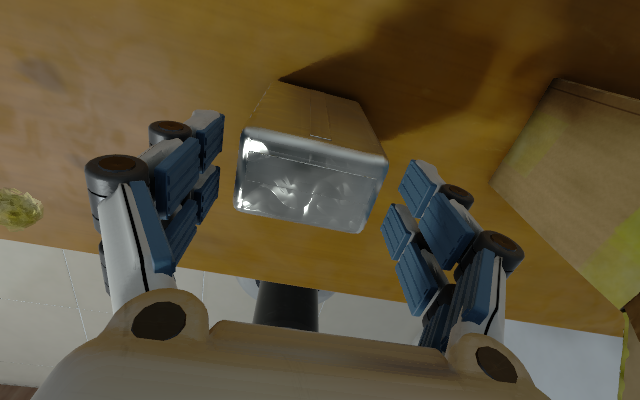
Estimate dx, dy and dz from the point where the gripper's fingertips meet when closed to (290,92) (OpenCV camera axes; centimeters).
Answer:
(-1.6, -6.9, 5.6)

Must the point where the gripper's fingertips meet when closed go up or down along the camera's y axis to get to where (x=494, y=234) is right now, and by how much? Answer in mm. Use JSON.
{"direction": "down", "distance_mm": 18}

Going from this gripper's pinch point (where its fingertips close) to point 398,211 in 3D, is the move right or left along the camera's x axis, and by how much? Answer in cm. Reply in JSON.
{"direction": "right", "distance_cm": 4.7}

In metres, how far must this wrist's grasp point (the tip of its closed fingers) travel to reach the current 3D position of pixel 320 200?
0.008

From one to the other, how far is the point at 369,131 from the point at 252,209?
3.19 inches

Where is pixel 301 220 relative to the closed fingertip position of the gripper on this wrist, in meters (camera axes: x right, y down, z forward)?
(-0.006, 0.017, 0.010)

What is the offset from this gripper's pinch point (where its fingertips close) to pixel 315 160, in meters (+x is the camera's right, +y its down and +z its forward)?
(0.002, -0.013, -0.009)

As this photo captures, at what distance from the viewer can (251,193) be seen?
14.9 cm

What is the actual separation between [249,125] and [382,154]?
2.57 inches

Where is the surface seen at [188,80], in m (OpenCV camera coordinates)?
(-0.103, -0.094, 0.230)

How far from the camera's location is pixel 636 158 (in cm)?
16.8

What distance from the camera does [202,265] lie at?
1.097 feet

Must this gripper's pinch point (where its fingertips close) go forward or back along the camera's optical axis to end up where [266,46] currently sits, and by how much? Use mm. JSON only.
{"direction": "forward", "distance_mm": 70}

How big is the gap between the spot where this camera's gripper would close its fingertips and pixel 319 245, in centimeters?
18.2

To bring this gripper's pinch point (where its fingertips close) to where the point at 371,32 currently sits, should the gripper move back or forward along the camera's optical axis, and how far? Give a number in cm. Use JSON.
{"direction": "forward", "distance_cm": 6.6}

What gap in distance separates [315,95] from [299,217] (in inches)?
4.04

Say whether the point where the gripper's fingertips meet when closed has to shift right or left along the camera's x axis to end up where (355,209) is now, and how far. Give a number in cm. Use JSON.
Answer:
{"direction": "right", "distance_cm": 2.3}

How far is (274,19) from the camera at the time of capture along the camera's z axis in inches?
8.25

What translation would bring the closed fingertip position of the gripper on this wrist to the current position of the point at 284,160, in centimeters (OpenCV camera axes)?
(-1.3, -1.3, -1.0)

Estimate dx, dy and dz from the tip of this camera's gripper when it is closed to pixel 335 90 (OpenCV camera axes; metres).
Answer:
(0.017, -0.082, 0.087)
